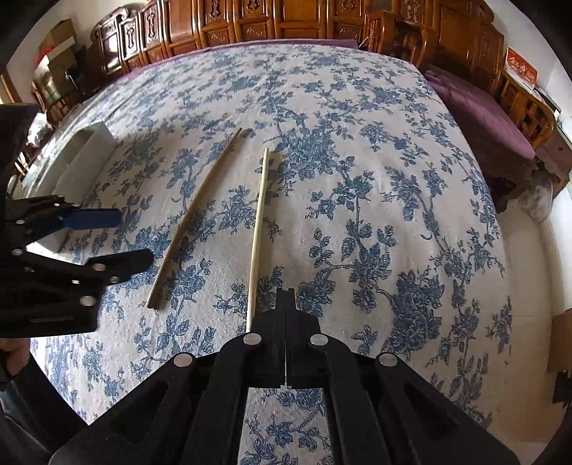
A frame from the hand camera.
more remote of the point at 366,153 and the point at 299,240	The point at 366,153.
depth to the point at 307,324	4 inches.
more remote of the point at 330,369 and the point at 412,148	The point at 412,148.
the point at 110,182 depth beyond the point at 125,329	3 inches.
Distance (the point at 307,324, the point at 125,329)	6 inches.
